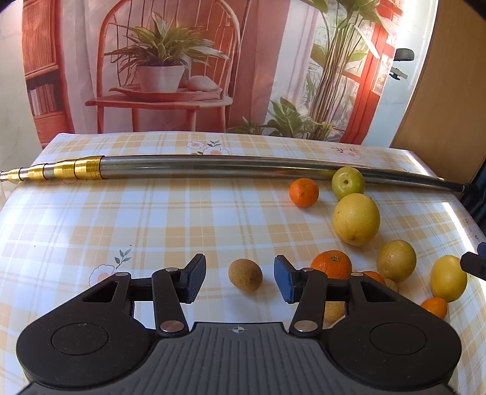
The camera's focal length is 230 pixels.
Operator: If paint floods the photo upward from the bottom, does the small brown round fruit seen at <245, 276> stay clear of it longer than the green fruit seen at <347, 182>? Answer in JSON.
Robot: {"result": "no"}
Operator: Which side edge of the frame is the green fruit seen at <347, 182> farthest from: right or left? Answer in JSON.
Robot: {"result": "left"}
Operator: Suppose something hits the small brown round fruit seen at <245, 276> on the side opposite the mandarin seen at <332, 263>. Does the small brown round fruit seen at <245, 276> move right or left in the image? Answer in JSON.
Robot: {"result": "right"}
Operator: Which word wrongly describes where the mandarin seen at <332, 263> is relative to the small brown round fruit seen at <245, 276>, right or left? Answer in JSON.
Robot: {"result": "left"}
